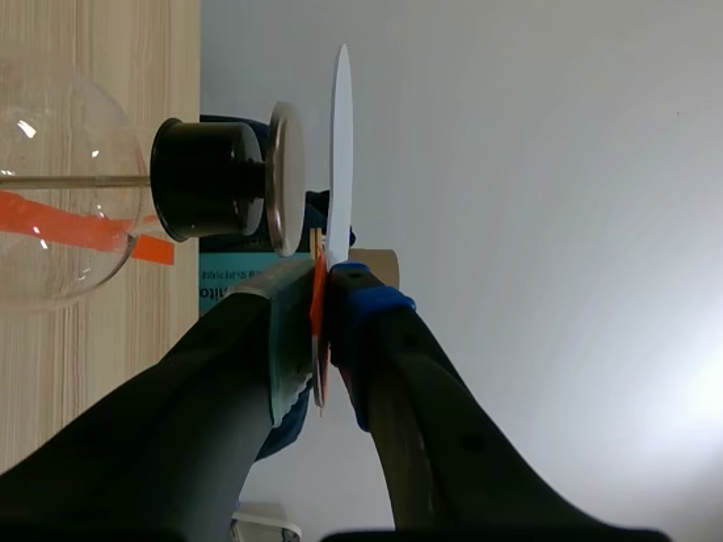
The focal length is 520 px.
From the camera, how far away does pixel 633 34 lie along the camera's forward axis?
873 mm

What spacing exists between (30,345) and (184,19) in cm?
35.5

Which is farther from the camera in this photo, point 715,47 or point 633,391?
point 633,391

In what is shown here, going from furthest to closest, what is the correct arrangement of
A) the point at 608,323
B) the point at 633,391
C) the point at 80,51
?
1. the point at 633,391
2. the point at 608,323
3. the point at 80,51

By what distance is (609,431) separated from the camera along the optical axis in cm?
161.8

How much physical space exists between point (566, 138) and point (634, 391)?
0.879 metres

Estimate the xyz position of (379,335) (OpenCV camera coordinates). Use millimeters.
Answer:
(3, 12, 94)

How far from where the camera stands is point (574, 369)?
1.436 meters

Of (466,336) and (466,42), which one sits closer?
(466,42)

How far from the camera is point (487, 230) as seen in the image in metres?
1.147

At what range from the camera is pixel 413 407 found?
0.073 metres

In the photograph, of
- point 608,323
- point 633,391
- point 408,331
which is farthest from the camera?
point 633,391

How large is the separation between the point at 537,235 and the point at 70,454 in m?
1.174

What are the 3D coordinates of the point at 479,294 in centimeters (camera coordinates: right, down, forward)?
(29.4, 5.9, 127.1)

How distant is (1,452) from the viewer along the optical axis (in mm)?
245

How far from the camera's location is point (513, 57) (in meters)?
0.907

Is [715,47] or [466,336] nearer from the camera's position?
[715,47]

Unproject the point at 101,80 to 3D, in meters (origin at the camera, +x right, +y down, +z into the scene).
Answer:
(-0.170, -0.125, 0.336)

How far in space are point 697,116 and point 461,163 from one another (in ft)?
1.494

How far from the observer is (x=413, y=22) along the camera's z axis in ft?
2.881

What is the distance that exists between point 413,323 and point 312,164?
0.989 metres

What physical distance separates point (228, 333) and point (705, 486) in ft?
7.460

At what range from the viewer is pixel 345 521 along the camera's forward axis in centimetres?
207.3
